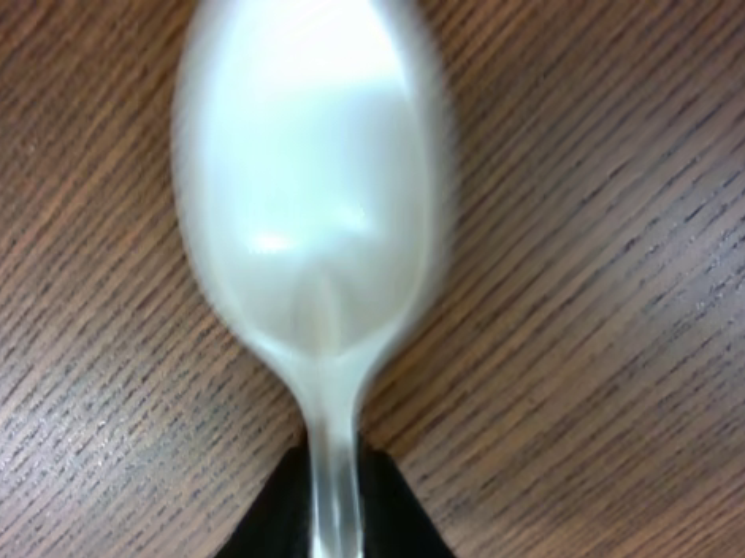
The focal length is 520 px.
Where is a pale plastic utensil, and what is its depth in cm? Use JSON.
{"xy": [311, 157], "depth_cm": 8.4}
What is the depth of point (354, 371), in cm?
9.3
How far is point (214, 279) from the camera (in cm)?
8.9
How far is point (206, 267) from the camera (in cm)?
8.9
